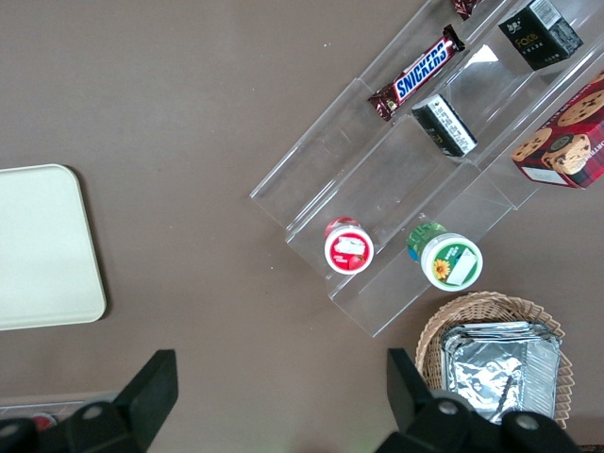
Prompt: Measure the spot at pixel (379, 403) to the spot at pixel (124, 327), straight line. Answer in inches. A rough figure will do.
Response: About 18 inches apart.

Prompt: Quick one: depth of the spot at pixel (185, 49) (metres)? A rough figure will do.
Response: I'd estimate 0.53 metres.

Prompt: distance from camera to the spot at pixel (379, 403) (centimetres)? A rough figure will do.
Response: Roughly 64 centimetres from the viewpoint.

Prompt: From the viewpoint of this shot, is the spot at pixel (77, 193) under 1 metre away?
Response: Yes

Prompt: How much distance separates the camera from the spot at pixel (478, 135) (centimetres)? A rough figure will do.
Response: About 53 centimetres from the camera.

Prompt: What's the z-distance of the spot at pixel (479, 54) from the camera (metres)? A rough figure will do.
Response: It's 0.51 metres away.

